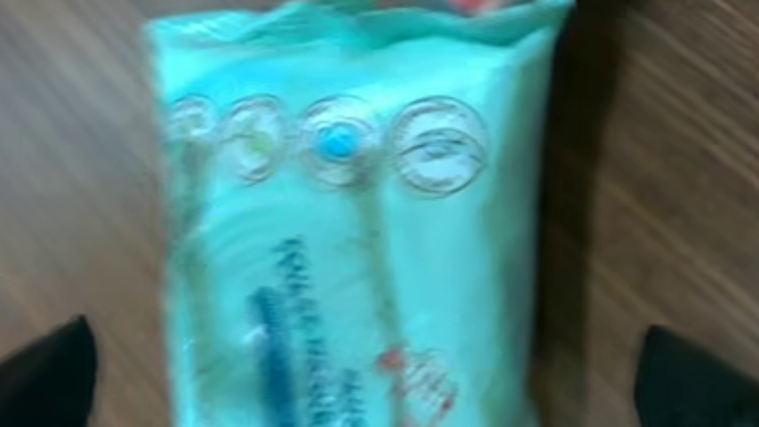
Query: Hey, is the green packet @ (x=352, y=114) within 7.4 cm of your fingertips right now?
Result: Yes.
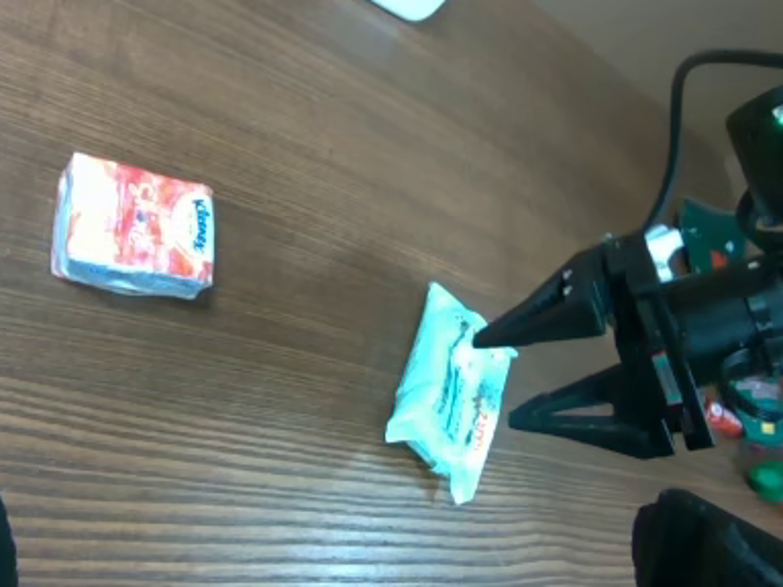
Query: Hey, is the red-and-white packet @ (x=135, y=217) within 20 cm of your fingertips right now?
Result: No.
